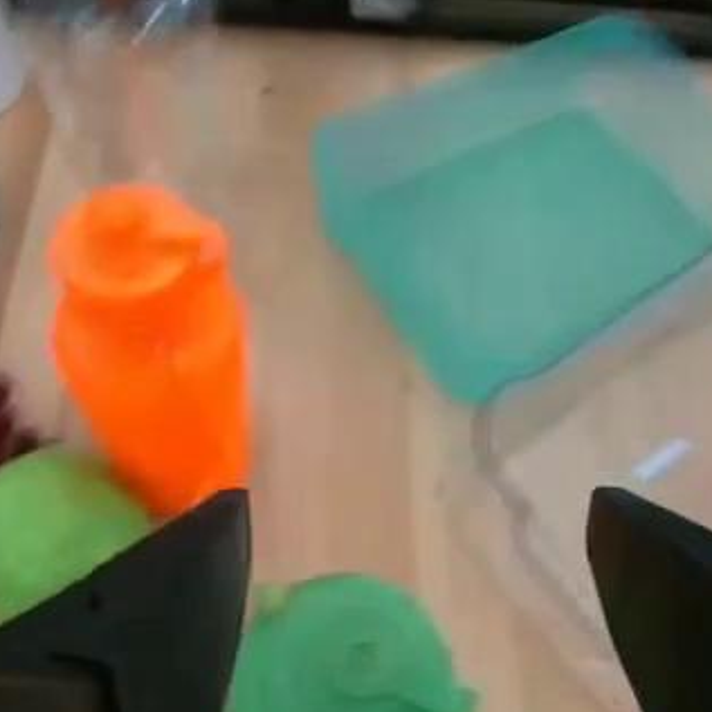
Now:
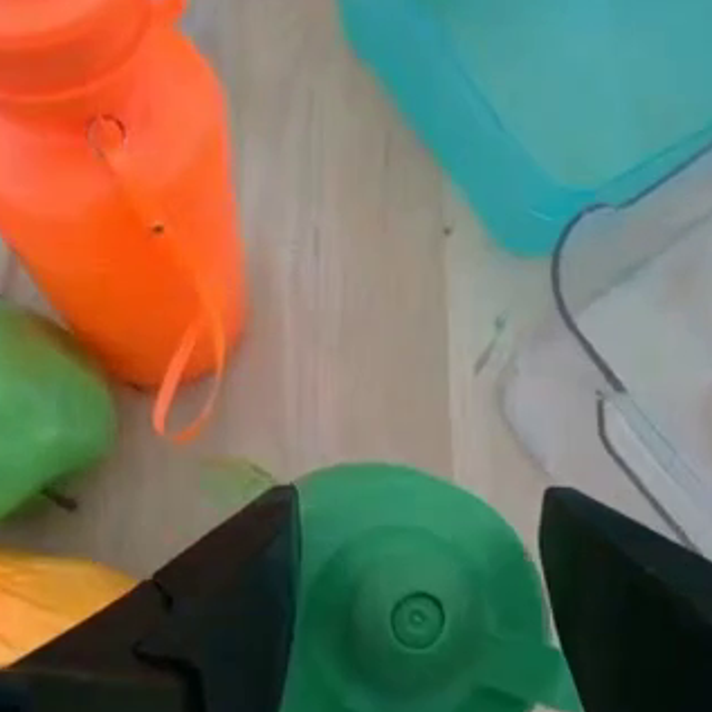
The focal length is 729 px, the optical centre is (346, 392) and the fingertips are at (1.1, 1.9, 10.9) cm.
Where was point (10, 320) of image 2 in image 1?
[78, 467]
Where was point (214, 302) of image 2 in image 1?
[233, 452]
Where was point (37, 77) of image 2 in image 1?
[128, 316]
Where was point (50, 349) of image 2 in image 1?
[107, 489]
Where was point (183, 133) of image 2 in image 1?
[217, 341]
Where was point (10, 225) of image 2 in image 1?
[92, 402]
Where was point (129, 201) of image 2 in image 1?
[177, 388]
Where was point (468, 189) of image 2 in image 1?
[424, 357]
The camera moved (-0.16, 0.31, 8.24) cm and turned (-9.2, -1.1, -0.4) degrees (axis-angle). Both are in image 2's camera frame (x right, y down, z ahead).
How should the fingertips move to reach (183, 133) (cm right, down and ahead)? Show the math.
In image 1: (217, 341)
Lens distortion: small
Without the rotation = (217, 341) rotated by (9.2, 1.1, 0.4) degrees = (229, 220)
Shift in y = 220 - 133 = 87 px
Pixels from centre = 220 - 392 = -172 px
Depth = (focal length * move down - pixels from centre * move ahead) / shift = (729 * 0.31 - (-172) * 8.24) / 87 = (225.99 - (-1417.28)) / 87 = 1643.27 / 87 = 18.9 cm
Right of the camera = (x - centre x) * depth / focal length = (183 - 346) * 18.9 / 729 = -4.2 cm
Down from the camera = (y - centre y) * depth / focal length = (133 - 392) * 18.9 / 729 = -6.7 cm
From the fingertips = (right, down, depth) - fingertips = (-4.2, -6.7, 18.9) - (1.1, 1.9, 10.9) = (-5.3, -8.6, 8.0) cm
If I closed now, would that point be between the fingertips? no
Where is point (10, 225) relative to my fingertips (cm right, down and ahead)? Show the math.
In image 1: (92, 402)
Lens distortion: small
Without the rotation = (92, 402) rotated by (9.2, 1.1, 0.4) degrees = (105, 283)
Shift in x = 105 - 10 = 95 px
Pixels from centre = 105 - 346 = -241 px
Depth = (focal length * move right - pixels from centre * move ahead) / shift = (729 * (-0.16) - (-241) * 8.24) / 95 = (-116.64 - (-1985.84)) / 95 = 1869.2 / 95 = 19.7 cm
Right of the camera = (x - centre x) * depth / focal length = (10 - 346) * 19.7 / 729 = -9.1 cm
Down from the camera = (y - centre y) * depth / focal length = (225 - 392) * 19.7 / 729 = -4.5 cm
From the fingertips = (right, down, depth) - fingertips = (-9.1, -4.5, 19.7) - (1.1, 1.9, 10.9) = (-10.2, -6.4, 8.8) cm
If I closed now, would that point be between the fingertips? no
